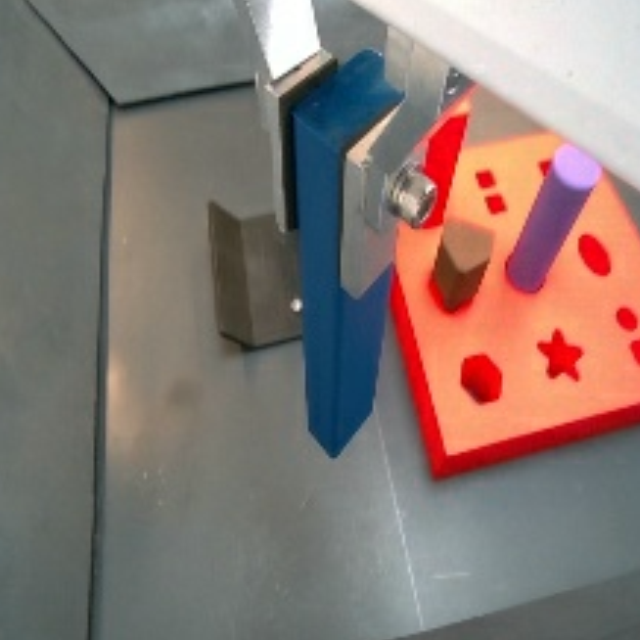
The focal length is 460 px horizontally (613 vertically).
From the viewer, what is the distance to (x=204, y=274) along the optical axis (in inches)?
18.82

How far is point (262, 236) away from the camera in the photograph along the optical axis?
48.8 cm

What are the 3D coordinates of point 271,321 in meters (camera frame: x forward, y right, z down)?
(0.447, -0.047, 0.001)

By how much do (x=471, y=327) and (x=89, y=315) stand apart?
0.358 metres

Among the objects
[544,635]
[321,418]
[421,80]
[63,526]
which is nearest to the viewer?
[421,80]

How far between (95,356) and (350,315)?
1.120ft

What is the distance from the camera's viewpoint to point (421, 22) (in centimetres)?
7.5

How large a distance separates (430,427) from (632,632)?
0.168 metres

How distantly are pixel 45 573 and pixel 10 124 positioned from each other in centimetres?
32.5

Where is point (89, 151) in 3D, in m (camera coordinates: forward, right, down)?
(0.523, -0.267, -0.147)

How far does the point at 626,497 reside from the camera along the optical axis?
0.385m

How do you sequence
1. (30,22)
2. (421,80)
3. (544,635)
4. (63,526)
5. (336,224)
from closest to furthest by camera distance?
(421,80), (336,224), (544,635), (63,526), (30,22)

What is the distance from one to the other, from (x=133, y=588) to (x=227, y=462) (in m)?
0.104

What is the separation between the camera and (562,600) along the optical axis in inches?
13.63

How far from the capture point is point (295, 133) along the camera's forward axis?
0.133m

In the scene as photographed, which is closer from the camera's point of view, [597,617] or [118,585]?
[597,617]

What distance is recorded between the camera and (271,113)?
0.132m

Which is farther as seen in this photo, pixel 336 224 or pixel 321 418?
pixel 321 418

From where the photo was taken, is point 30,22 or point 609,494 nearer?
point 609,494

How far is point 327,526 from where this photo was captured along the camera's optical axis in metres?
0.378

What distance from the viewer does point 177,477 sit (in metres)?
0.395

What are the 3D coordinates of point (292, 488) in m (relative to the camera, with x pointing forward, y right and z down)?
(0.390, -0.024, 0.108)

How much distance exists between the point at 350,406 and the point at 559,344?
260 mm
